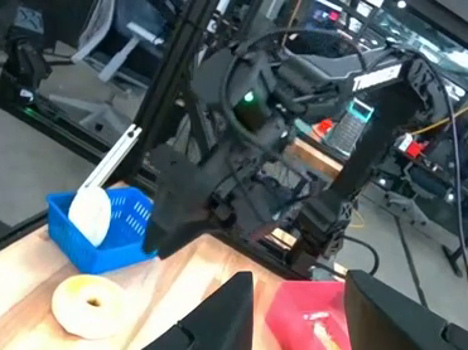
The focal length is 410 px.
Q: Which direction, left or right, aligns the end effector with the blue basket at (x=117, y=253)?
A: Going by the photo, left.
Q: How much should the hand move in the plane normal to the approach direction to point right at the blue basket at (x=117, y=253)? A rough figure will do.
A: Go 8 in left and 6 in down.
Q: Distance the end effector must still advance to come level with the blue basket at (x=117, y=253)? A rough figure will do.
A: Around 14 in forward.
